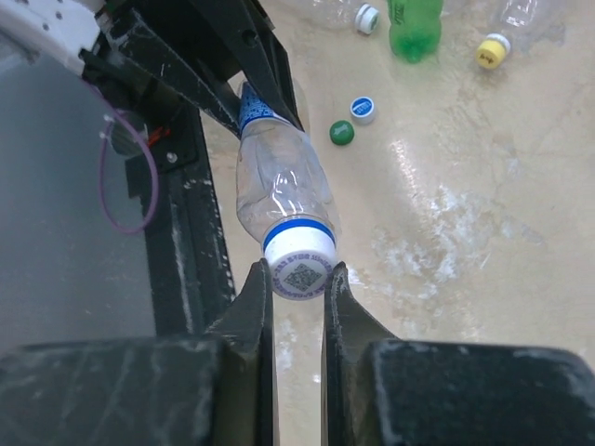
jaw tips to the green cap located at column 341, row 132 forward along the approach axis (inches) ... 11.5
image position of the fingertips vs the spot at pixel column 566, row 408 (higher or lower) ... higher
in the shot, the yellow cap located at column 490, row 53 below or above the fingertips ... above
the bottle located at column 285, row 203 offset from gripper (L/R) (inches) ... 0.3 left
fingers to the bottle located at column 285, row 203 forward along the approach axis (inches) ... 1.1
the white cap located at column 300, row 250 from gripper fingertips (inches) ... 0.6
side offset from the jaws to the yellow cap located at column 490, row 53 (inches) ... 7.9 right
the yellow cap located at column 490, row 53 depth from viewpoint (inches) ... 15.4
